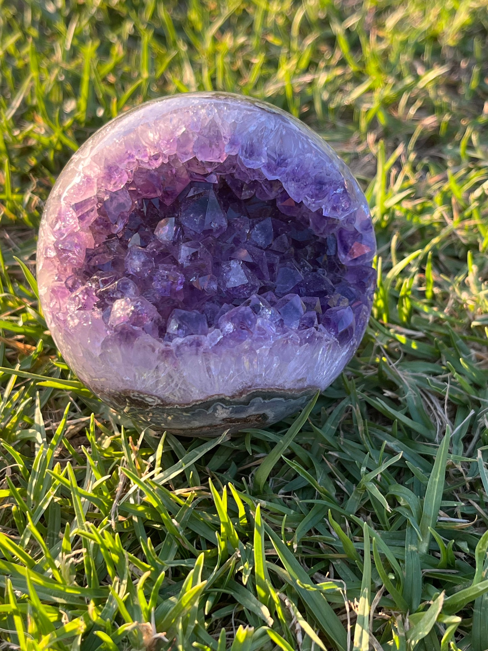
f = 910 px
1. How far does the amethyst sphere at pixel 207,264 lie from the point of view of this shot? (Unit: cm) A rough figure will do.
It's 25 cm away.
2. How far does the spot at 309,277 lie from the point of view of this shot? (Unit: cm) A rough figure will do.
It's 26 cm away.
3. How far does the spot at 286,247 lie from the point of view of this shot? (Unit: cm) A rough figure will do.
It's 26 cm away.
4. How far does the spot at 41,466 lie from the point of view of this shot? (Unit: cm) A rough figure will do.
It's 26 cm away.
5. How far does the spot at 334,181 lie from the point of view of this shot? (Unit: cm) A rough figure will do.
It's 25 cm away.
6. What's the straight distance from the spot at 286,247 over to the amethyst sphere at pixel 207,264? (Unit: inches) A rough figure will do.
Roughly 1 in in a straight line.
